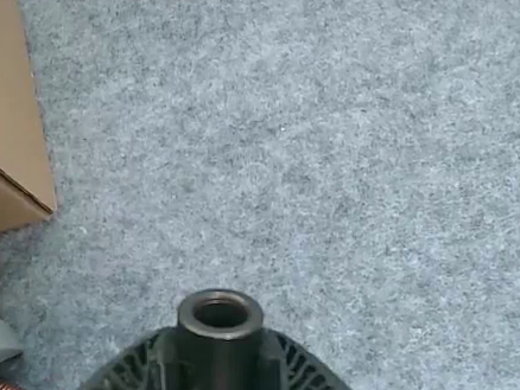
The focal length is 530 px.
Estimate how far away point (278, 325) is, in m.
0.19
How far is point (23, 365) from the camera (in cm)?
19.5
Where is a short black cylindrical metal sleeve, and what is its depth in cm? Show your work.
Location: (219, 331)
Edges: (181, 371), (254, 375)
Span in the image = √((254 - 181)² + (375 - 371)²) = 73 px
Physical span ≈ 1.7 cm
Depth = focal length · physical span / span in the image = 530 · 1.7 / 73 = 12.3 cm
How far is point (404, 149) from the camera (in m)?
0.21
